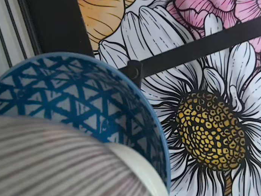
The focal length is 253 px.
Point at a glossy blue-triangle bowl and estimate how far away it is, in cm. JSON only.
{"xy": [80, 95], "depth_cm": 17.2}
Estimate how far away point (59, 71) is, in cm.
14.6
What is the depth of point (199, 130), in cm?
32.6
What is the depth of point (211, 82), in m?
0.318
